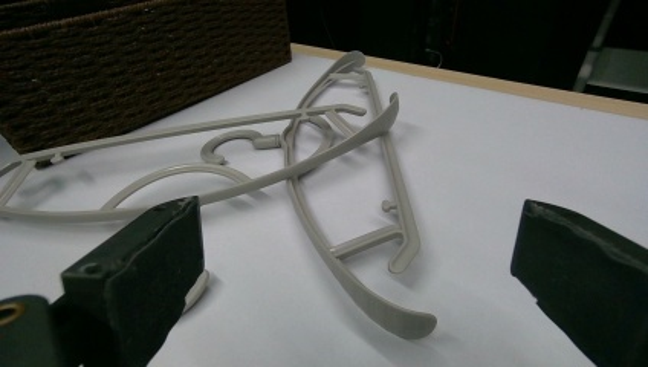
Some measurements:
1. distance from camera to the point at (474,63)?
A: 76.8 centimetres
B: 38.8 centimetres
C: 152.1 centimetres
C
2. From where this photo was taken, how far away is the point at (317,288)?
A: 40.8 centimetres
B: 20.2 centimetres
B
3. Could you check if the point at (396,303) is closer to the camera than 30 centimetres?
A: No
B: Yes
B
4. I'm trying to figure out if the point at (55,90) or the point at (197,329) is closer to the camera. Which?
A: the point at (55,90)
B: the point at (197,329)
B
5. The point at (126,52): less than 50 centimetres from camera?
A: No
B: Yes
B
